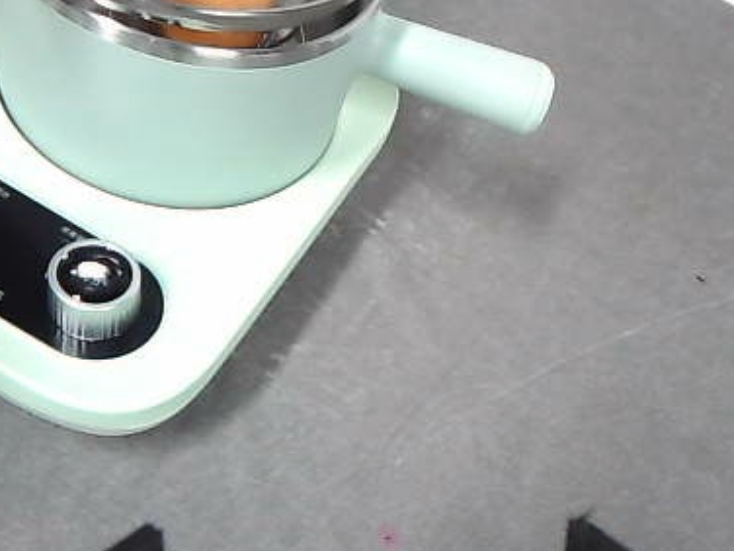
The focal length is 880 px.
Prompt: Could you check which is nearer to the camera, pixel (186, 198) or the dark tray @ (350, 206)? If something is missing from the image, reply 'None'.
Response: None

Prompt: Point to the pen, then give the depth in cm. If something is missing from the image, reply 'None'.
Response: None

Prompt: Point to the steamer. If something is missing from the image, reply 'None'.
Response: (172, 92)

